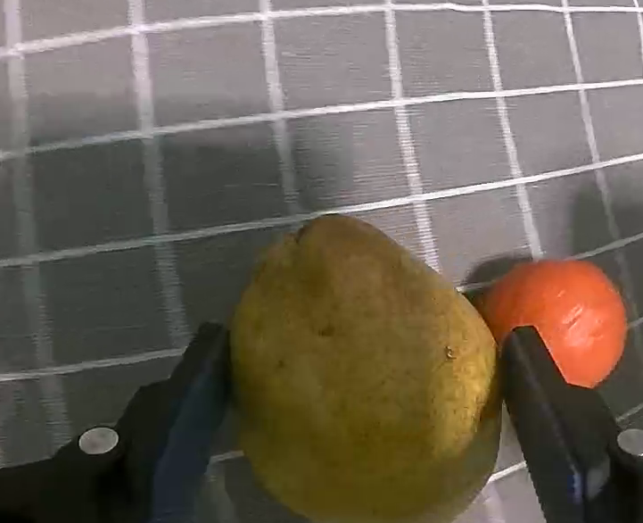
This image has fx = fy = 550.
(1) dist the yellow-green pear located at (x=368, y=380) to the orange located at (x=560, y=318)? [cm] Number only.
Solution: 7.6
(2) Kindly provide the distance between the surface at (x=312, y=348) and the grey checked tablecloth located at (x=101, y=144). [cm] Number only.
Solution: 10.0
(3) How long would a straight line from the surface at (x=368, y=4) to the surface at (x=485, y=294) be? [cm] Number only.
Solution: 10.0
